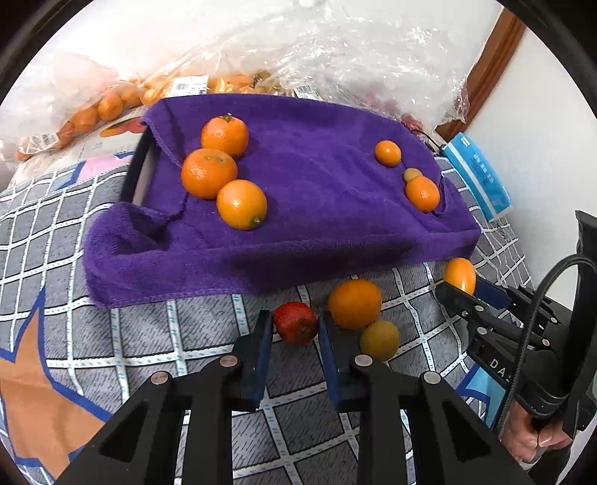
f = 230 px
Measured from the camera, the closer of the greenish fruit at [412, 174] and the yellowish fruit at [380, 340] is the yellowish fruit.
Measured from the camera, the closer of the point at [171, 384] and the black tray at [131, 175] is the point at [171, 384].
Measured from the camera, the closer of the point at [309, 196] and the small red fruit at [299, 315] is the small red fruit at [299, 315].
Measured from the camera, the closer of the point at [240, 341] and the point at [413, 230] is the point at [240, 341].
